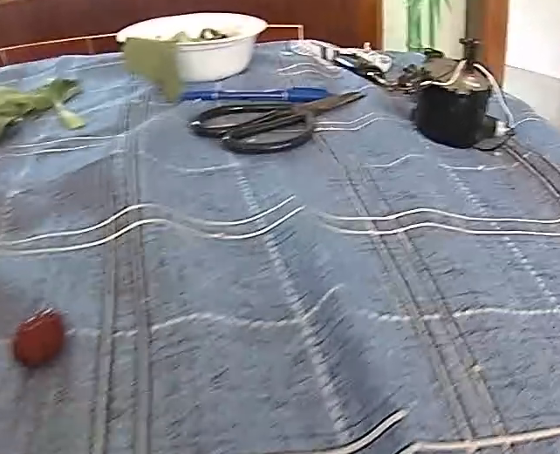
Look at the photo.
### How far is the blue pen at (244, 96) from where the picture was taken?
47.4 centimeters.

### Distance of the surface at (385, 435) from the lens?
17.4 centimeters.

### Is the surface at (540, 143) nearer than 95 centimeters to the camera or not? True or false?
True.

